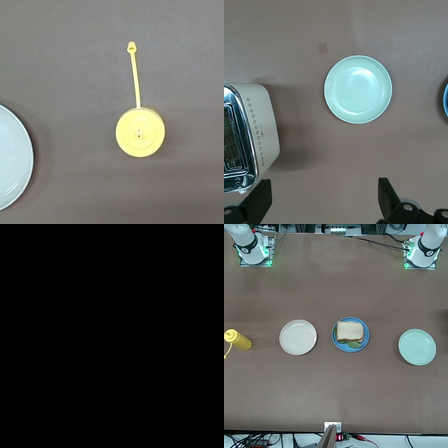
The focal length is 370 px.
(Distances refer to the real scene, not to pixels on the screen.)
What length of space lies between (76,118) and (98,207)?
16.0cm

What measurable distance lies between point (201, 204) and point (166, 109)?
175 mm

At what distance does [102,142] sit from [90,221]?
0.467 ft

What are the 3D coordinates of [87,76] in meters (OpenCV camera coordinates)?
(-0.040, -0.061, 0.640)

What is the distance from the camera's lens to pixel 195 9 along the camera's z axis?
0.61 metres

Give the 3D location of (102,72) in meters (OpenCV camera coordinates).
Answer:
(-0.014, -0.067, 0.637)

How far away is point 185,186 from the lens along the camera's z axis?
2.065 feet

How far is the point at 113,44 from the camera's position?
2.076 ft

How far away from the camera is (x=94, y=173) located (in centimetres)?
64.6

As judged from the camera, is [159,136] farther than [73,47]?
No

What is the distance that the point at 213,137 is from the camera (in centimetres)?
62.0

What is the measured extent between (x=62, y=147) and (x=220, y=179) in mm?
278

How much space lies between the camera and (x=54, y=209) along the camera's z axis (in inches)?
25.88

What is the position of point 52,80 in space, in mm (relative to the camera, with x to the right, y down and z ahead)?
(-101, -55, 647)

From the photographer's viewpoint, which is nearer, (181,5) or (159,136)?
(159,136)

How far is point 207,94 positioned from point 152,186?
0.18 metres

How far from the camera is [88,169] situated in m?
0.65

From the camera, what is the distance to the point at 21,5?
2.126ft

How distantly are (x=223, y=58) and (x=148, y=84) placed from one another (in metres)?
0.13

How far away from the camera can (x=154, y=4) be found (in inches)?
24.48

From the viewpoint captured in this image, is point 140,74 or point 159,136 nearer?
point 159,136
